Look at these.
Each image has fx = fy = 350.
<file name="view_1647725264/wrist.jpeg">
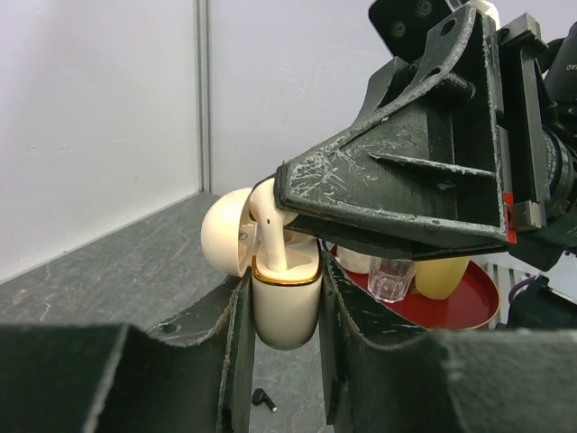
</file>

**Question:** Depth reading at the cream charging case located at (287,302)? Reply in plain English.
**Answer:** It's roughly 105mm from the lens.

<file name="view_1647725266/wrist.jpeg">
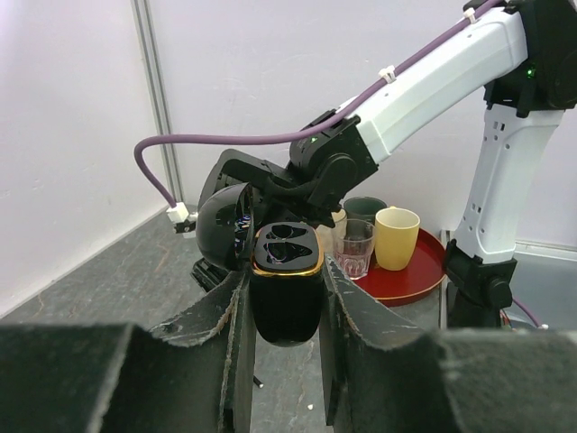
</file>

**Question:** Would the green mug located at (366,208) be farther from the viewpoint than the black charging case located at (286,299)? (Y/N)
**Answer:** Y

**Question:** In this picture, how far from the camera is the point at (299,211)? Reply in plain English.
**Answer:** Roughly 346mm from the viewpoint.

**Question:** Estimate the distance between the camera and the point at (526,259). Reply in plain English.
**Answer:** 713mm from the camera.

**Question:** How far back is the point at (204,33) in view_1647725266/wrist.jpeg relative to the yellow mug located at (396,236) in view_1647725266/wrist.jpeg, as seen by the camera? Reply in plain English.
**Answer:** The point at (204,33) in view_1647725266/wrist.jpeg is farther by 167mm.

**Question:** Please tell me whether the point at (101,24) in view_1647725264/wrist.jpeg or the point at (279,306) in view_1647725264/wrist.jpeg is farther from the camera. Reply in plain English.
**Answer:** The point at (101,24) in view_1647725264/wrist.jpeg is more distant.

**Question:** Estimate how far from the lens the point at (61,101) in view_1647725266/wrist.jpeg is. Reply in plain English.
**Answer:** Approximately 683mm.

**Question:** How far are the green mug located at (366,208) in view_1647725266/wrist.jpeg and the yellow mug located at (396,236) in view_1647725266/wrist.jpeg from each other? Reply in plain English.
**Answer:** That's roughly 132mm.

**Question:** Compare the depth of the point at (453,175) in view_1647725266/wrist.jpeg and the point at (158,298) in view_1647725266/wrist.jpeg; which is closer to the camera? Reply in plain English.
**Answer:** Should be the point at (158,298) in view_1647725266/wrist.jpeg.

